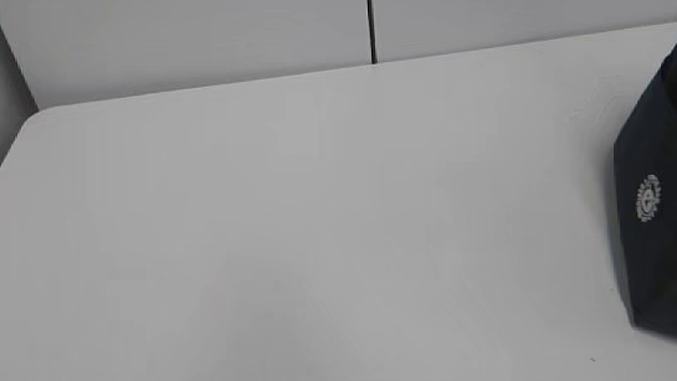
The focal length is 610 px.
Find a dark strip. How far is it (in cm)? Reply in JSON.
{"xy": [369, 6], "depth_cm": 62.7}
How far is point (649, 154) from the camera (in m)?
0.42
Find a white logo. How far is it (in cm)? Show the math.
Location: (649, 194)
Endpoints: (648, 175), (648, 220)
Apparent span = 220 - 175 = 45 px
Actual span ≈ 3.1 cm
Depth = focal length * actual span / apparent span = 610 * 3.1 / 45 = 42.0 cm
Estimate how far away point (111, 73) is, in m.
0.63
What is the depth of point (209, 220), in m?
0.50
